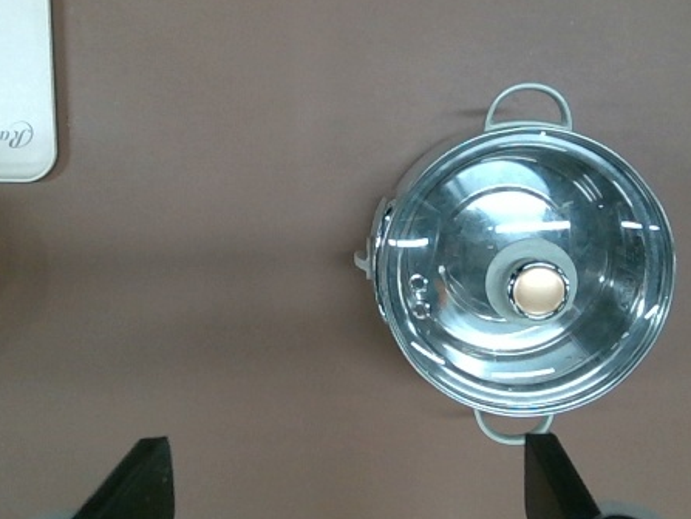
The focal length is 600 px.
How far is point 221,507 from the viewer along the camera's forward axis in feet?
2.269

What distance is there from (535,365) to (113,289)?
44.4 centimetres

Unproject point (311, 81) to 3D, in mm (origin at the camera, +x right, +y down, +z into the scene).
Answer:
(-34, -181, 602)

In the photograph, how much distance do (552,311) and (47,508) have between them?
61.4 cm

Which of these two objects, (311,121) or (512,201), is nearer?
(512,201)

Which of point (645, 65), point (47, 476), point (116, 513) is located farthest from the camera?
point (47, 476)

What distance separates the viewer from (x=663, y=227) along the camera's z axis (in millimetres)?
473

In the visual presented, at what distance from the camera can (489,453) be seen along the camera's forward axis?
649 millimetres

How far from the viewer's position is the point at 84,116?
24.92 inches

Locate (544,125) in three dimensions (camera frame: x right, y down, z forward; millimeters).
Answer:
(161, -108, 466)

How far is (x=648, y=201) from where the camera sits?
0.470 meters

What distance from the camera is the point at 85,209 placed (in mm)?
650

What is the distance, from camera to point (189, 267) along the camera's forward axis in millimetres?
649

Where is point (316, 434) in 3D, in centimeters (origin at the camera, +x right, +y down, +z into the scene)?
(-3.1, 19.0, 66.6)

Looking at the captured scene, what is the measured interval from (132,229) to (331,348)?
0.807ft

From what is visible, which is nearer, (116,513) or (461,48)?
(116,513)

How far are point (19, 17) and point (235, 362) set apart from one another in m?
0.420

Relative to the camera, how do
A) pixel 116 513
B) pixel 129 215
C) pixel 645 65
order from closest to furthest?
1. pixel 116 513
2. pixel 645 65
3. pixel 129 215

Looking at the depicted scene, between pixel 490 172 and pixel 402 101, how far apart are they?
0.119 meters

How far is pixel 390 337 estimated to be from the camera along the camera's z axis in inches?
25.16

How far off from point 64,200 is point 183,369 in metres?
0.221

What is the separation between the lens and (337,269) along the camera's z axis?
0.632m

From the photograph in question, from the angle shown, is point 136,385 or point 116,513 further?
point 136,385
